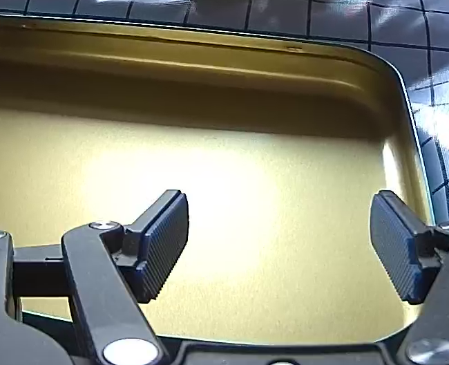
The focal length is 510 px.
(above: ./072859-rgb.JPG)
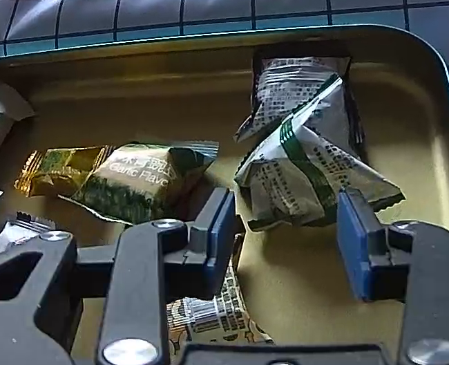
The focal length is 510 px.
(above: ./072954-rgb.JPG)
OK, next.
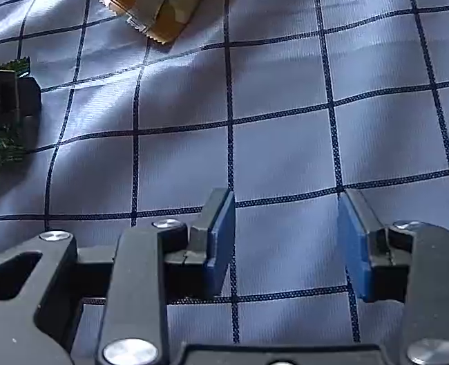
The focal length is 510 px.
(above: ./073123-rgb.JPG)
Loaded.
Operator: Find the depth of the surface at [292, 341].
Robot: 173 millimetres
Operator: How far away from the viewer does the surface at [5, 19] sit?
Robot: 283 millimetres
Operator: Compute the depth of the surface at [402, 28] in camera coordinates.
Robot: 194 millimetres
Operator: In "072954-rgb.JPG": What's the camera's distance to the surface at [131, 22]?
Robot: 286 millimetres
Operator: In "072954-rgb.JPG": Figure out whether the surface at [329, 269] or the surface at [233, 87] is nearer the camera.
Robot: the surface at [329, 269]
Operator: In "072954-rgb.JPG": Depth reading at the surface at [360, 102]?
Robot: 248 millimetres
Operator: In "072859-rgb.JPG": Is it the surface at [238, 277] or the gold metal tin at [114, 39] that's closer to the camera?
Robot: the surface at [238, 277]
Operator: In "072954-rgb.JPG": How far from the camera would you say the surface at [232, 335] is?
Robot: 186 millimetres
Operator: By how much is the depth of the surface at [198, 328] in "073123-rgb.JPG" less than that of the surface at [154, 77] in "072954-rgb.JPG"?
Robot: 102 millimetres
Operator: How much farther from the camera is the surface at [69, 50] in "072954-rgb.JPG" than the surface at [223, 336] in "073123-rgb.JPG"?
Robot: 100 millimetres
